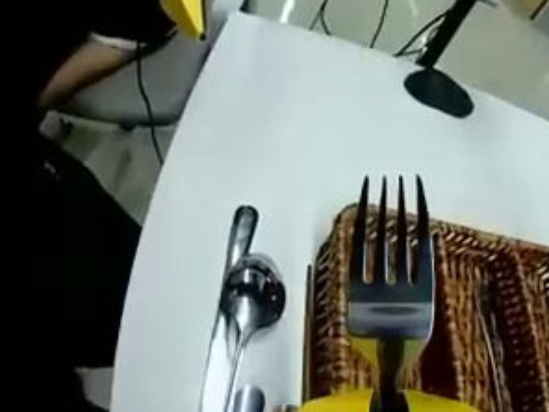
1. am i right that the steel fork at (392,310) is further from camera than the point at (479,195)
no
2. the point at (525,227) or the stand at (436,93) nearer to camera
point at (525,227)
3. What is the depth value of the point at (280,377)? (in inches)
10
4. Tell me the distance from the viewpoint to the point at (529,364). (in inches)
10
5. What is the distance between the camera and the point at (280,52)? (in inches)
18
